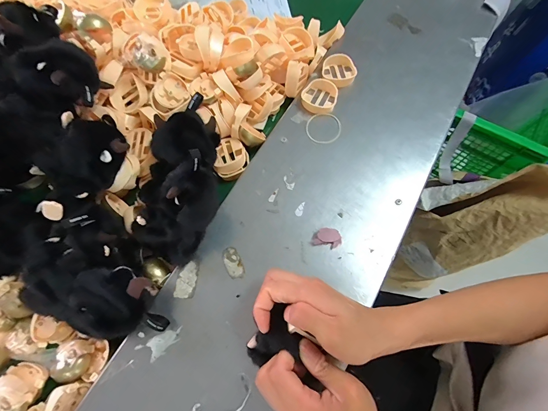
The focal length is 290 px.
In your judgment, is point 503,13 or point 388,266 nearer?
point 388,266

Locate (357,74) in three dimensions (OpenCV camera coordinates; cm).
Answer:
(14.0, -21.9, 48.0)

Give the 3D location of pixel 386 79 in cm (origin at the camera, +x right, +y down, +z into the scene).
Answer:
(19.4, -21.6, 49.4)

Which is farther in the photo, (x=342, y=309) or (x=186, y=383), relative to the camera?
(x=186, y=383)

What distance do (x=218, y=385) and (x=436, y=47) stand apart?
0.636 metres

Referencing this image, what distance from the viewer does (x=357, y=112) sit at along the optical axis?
1.528ft

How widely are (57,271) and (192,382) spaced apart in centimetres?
19.7

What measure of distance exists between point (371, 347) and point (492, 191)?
0.591 metres

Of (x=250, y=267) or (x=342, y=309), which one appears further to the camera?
(x=250, y=267)

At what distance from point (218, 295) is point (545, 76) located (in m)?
1.019

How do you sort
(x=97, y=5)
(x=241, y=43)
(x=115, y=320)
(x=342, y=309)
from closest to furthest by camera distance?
(x=342, y=309) → (x=115, y=320) → (x=241, y=43) → (x=97, y=5)

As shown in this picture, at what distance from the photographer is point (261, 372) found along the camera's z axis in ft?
0.923

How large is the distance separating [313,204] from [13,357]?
427 millimetres

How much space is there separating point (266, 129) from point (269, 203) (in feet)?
0.518

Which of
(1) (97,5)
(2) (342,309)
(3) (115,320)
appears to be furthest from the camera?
(1) (97,5)

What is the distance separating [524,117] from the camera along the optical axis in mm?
876

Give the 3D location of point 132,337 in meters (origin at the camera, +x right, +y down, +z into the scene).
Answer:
(-0.170, 0.158, 0.344)

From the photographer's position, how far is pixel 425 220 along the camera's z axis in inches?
29.10

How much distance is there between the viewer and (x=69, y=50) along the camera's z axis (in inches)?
13.69

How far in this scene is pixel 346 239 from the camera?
0.382 metres

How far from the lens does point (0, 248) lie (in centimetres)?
34.8

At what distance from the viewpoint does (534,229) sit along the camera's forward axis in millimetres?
585

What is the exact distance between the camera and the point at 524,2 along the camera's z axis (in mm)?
918
